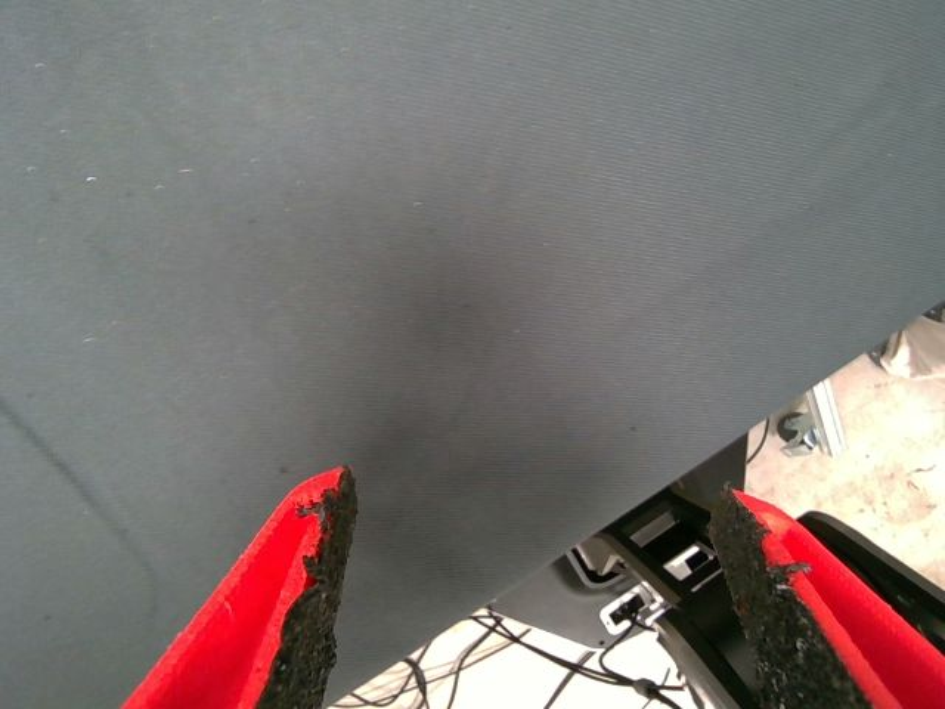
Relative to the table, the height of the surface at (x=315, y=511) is 9 centimetres.
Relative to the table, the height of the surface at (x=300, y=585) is 10 centimetres.
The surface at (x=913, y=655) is 13 centimetres above the table.
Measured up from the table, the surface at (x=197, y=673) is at 11 centimetres.
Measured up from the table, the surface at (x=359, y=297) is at 0 centimetres.
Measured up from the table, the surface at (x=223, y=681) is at 11 centimetres.
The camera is 17 centimetres above the table.
